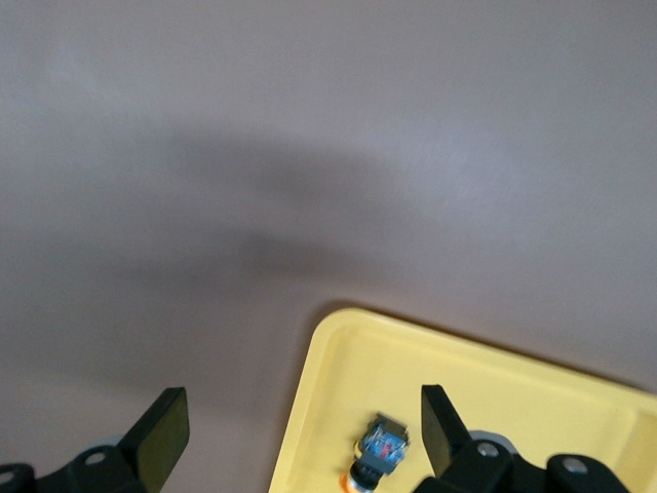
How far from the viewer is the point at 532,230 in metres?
0.34

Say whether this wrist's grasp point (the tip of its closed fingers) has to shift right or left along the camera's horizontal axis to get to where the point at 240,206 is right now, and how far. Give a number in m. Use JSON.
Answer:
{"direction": "left", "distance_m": 0.071}

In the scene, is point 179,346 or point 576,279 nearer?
point 576,279

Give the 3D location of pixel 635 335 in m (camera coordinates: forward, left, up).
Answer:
(0.345, -0.267, -0.076)

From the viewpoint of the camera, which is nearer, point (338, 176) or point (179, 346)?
point (338, 176)

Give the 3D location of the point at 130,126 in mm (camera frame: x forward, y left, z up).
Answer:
(359, 182, 111)

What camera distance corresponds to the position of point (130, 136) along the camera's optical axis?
361 millimetres

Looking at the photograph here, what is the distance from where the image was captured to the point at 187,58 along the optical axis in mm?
343

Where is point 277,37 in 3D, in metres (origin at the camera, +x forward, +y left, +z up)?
(0.333, 0.045, 0.178)

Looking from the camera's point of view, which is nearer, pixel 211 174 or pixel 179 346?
pixel 211 174

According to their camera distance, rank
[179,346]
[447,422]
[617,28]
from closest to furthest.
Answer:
[447,422], [617,28], [179,346]

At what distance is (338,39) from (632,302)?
0.34 meters

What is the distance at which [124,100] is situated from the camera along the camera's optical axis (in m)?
0.36

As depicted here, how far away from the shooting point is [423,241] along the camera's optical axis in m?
0.35

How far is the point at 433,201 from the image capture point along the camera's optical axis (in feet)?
1.13

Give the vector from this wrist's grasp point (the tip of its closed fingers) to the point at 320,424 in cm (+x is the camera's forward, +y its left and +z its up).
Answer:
(23.1, -0.1, -11.6)

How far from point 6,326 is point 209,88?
0.33 meters

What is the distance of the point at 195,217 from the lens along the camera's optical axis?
14.50 inches

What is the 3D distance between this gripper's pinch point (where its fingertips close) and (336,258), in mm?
204

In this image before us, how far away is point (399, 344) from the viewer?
37.1cm

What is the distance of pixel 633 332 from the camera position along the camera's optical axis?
0.34 meters

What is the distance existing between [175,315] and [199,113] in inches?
7.60

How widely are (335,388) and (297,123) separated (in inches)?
9.85

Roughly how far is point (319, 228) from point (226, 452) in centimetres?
25.6

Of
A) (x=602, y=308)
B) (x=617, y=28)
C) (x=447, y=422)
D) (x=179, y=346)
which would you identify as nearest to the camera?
(x=447, y=422)

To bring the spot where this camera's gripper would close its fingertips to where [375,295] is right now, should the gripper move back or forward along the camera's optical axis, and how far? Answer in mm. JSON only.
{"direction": "forward", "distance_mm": 200}

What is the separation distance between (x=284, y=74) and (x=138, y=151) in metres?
0.15
